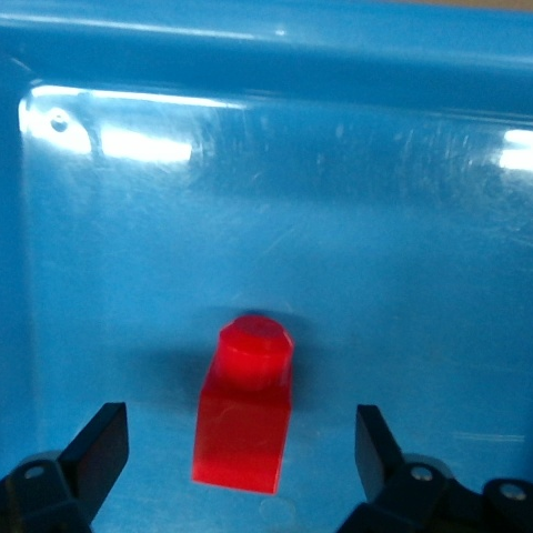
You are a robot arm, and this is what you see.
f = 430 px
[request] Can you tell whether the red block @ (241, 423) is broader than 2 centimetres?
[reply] yes
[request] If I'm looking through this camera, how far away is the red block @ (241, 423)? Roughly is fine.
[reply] 14 centimetres
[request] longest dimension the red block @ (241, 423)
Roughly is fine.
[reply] 6 centimetres
